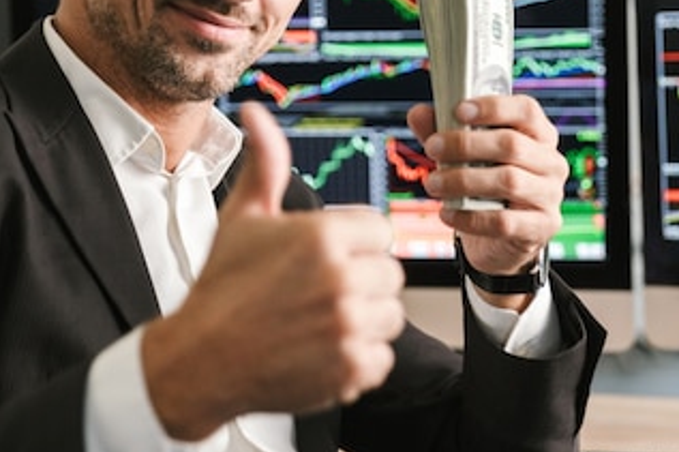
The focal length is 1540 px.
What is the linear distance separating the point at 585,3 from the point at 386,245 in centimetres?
101

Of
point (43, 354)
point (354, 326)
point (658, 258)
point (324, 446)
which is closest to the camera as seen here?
point (354, 326)

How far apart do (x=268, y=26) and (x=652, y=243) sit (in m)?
0.62

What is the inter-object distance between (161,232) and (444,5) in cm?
34

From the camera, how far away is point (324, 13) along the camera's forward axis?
1.83 meters

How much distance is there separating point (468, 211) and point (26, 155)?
351mm

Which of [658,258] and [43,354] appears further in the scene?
[658,258]

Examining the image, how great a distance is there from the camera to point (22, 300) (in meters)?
1.17

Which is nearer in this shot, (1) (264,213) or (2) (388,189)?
(1) (264,213)

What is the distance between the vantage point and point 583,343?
4.47 ft

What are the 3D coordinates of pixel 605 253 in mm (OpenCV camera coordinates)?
(305, 32, 1767)

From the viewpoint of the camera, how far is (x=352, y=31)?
182 cm

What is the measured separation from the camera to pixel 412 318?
1.84m

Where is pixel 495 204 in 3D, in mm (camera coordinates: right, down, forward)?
(124, -17, 1224)

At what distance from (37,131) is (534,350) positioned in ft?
1.55

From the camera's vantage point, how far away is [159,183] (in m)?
1.34

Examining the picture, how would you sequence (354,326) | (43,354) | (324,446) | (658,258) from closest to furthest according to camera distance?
(354,326)
(43,354)
(324,446)
(658,258)

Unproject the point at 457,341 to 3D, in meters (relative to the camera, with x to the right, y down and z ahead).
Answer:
(0.14, 0.14, 1.85)

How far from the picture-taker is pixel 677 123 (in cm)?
173

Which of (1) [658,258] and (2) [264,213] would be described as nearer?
(2) [264,213]

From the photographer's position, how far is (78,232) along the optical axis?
1.21 meters

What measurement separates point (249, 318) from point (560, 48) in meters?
1.06

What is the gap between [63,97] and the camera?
4.22 ft
